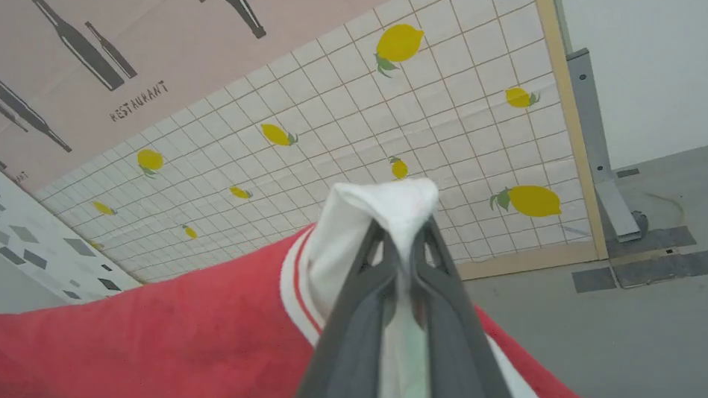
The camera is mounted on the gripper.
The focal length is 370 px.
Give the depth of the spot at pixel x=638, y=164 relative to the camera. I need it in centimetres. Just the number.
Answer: 74.8
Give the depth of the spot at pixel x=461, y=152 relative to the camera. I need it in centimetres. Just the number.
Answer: 62.0
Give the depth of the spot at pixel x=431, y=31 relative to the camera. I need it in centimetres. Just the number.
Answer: 50.5
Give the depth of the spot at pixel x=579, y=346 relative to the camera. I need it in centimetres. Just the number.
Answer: 61.9
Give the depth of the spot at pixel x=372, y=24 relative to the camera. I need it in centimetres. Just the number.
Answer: 52.1
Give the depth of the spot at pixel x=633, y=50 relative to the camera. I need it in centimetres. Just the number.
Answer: 59.9
